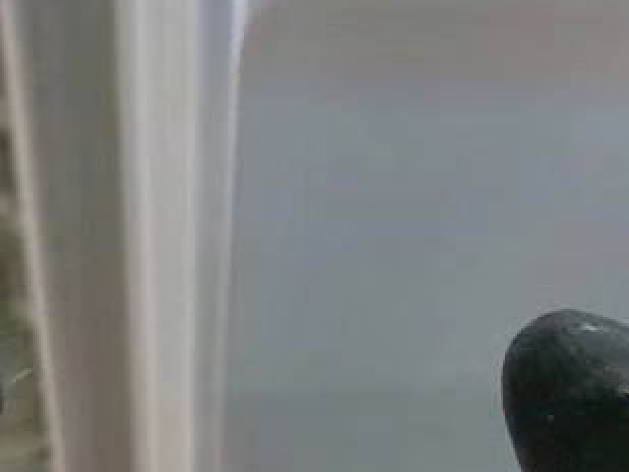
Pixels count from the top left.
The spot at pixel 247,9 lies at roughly 8.6 inches from the camera.
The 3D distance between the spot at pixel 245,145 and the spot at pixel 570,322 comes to 6.7 inches.
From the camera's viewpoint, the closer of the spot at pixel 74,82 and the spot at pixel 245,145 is the spot at pixel 245,145.
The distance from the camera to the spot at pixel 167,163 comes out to 9.8 inches.
